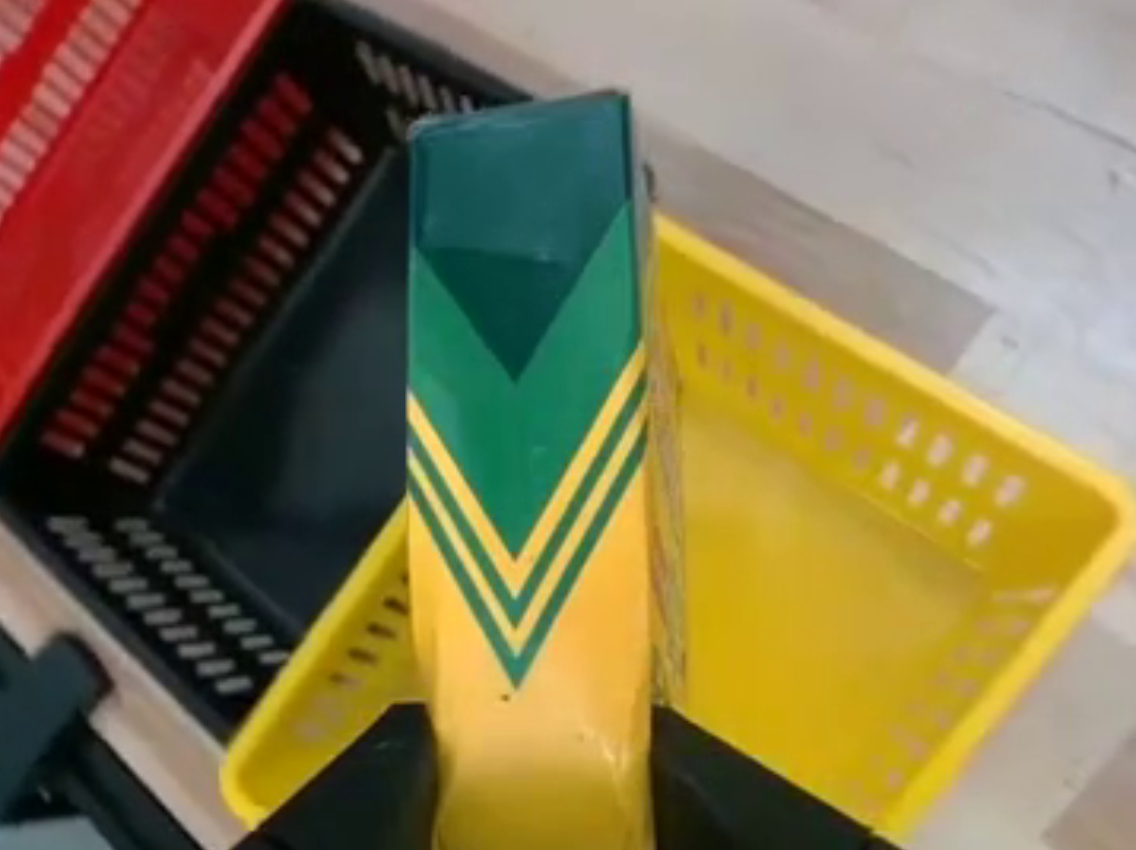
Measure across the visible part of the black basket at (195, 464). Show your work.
Real size ≈ 15.6 cm
Edge pixels: (101, 623), (463, 64)
Size in the image = √((463 − 101)² + (623 − 64)²) = 666 px
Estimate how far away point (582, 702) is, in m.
0.092
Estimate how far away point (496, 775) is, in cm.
9.3
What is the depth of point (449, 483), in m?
0.099
